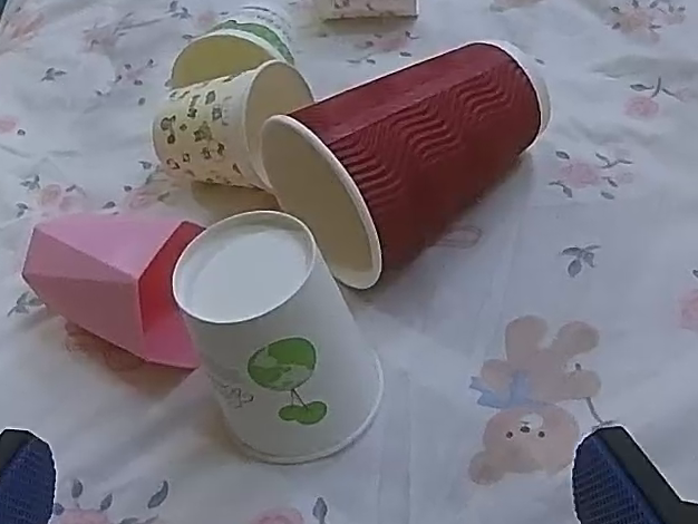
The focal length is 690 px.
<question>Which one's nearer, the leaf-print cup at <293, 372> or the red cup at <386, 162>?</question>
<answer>leaf-print cup</answer>
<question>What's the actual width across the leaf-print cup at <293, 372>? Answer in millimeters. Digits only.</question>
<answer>56</answer>
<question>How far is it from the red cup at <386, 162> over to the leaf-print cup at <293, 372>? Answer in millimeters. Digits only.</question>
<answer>96</answer>
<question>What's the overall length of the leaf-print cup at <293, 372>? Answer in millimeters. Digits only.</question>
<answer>100</answer>
